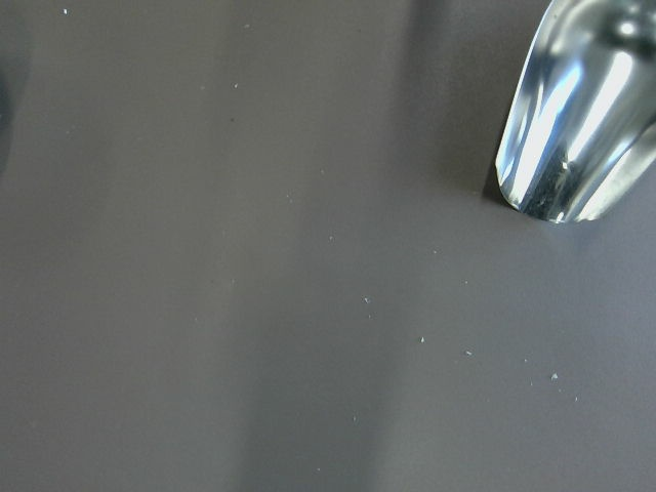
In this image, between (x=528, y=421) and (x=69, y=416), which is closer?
(x=528, y=421)

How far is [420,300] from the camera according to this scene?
0.30m

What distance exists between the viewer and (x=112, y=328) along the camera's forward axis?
1.075ft

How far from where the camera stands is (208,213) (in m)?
0.32

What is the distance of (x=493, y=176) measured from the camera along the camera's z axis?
30.0cm

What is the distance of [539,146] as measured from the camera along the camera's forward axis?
10.92 inches

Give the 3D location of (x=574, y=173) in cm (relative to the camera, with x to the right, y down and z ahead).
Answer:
(14.2, -4.1, 27.4)

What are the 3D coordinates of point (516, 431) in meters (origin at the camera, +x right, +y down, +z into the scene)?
(0.114, 0.114, 0.288)

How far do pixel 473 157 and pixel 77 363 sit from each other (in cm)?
30.2

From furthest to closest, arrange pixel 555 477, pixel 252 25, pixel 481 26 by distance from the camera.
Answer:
pixel 252 25 > pixel 481 26 > pixel 555 477

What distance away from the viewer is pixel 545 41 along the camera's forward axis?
0.27 m

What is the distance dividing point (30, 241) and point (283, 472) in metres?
0.24

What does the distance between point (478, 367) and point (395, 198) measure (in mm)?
118

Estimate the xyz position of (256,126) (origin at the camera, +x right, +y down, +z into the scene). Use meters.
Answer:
(-0.049, -0.080, 0.322)

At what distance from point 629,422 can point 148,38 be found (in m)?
0.40

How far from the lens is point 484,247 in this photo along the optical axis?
0.30 metres

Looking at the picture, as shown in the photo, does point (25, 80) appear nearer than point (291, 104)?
No

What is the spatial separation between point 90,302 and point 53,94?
0.507ft

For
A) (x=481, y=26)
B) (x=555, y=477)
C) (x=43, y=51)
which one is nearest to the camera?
(x=555, y=477)

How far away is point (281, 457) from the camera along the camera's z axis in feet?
1.01

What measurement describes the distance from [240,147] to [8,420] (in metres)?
0.25

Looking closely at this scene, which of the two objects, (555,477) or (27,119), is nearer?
(555,477)

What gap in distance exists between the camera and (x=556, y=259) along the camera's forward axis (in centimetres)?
29.1
